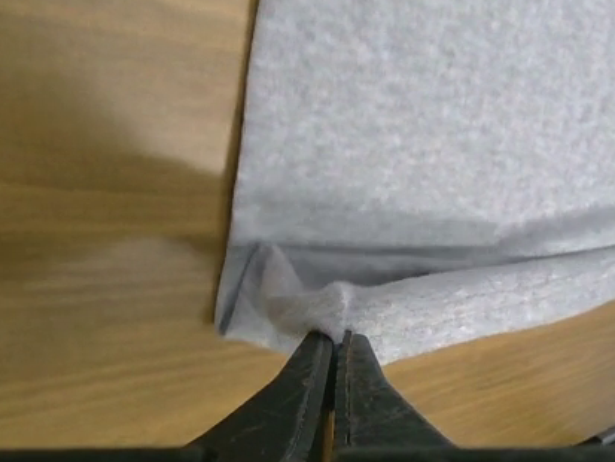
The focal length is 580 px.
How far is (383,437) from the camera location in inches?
3.07

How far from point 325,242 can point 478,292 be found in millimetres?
82

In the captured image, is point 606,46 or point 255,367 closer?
point 255,367

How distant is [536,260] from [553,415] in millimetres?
198

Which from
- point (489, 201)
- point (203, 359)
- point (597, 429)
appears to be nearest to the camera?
point (203, 359)

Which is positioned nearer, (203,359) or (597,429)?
(203,359)

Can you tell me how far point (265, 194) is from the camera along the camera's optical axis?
17.9 centimetres

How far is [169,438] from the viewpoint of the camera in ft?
0.661

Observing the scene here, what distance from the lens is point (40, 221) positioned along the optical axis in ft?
0.482

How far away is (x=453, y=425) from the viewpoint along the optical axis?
1.067ft

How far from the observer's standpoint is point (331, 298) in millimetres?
159

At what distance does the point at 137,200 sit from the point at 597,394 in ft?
1.442

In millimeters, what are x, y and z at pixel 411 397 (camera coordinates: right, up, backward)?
(52, -83, -283)

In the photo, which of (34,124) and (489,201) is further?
(489,201)

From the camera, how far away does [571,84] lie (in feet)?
0.794

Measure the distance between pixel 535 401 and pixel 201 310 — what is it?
0.951 feet

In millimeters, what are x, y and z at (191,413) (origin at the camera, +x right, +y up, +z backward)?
(-40, -64, -203)

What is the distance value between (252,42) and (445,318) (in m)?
0.136

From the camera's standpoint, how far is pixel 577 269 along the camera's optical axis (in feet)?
0.972

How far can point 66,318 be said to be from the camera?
0.161m

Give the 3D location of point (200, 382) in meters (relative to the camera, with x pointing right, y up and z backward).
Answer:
(-0.036, -0.052, -0.199)

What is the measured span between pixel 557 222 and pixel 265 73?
19.0 centimetres

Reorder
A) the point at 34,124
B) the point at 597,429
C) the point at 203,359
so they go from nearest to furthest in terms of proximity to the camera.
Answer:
the point at 34,124 → the point at 203,359 → the point at 597,429
